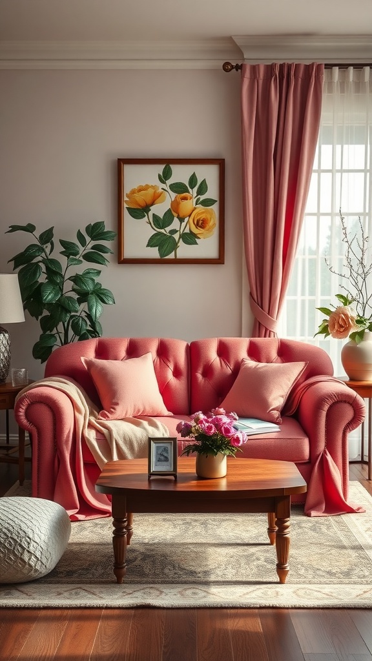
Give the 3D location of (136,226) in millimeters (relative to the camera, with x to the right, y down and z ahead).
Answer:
(-369, -775, 4898)

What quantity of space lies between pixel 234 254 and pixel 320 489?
78.9 inches

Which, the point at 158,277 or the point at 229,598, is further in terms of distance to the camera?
the point at 158,277

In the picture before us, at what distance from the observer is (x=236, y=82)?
4836 mm

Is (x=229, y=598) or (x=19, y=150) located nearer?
(x=229, y=598)

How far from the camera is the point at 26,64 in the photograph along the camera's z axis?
4.84 meters

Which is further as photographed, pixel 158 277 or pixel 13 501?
pixel 158 277

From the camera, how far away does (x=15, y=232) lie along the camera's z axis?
16.3ft

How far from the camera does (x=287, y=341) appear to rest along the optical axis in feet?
14.2

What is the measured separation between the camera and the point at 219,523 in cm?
349

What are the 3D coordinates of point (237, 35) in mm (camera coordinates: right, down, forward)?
(365, -2073, 4598)

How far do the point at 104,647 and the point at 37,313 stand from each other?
2680 mm

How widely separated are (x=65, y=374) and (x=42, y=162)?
1.75 m

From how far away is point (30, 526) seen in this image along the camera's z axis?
2701 millimetres

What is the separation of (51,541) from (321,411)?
63.2 inches

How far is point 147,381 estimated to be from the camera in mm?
4000

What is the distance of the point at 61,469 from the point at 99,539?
46 cm

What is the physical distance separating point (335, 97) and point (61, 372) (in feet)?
9.11

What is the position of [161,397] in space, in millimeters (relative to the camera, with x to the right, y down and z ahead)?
(-154, 417, 4047)

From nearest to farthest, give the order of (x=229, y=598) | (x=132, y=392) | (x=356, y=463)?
(x=229, y=598)
(x=132, y=392)
(x=356, y=463)

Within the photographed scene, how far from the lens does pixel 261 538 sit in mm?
3244

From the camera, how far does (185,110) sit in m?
4.87

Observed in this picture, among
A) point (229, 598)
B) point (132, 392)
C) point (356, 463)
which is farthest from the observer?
point (356, 463)
